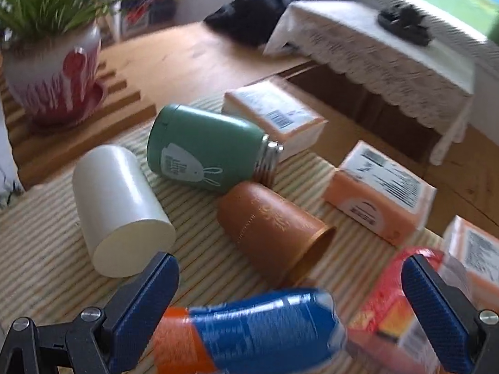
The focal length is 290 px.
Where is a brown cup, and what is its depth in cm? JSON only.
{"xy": [283, 241], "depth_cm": 20.6}
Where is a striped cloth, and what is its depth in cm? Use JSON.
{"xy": [52, 247], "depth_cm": 20.0}
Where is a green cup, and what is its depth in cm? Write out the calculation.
Position in the image: (211, 151)
Edge pixels: (203, 188), (223, 115)
Apparent span = sqrt((223 - 203)**2 + (188 - 115)**2) = 76 px
Real span ~ 7.2 cm
Distance = focal length * real span / apparent span = 290 * 7.2 / 76 = 27.5 cm
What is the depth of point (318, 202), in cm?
32.2
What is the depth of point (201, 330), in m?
0.149
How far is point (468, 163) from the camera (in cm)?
107.9
